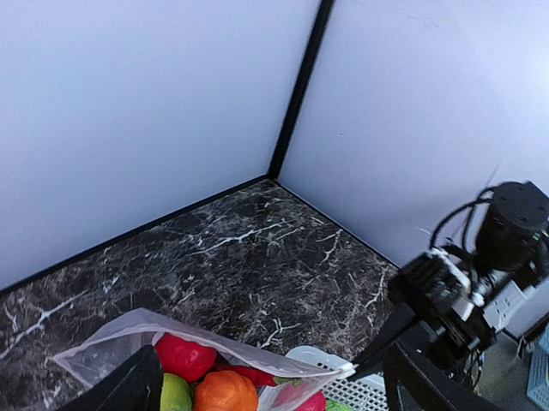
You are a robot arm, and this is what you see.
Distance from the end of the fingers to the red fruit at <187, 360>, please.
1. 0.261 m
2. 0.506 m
1

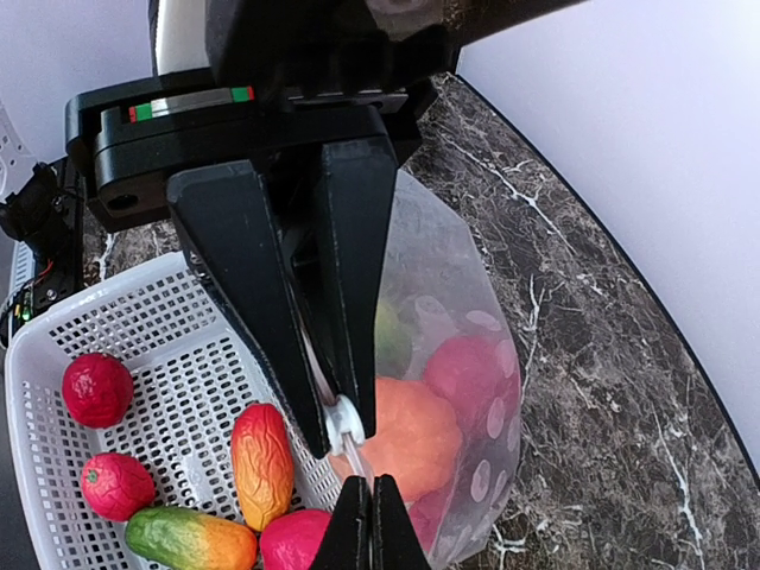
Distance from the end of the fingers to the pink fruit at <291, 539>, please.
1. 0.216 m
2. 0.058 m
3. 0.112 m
1

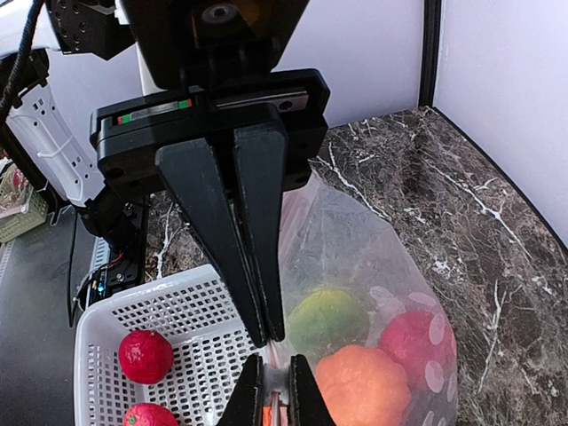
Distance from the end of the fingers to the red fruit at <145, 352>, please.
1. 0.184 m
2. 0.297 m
2

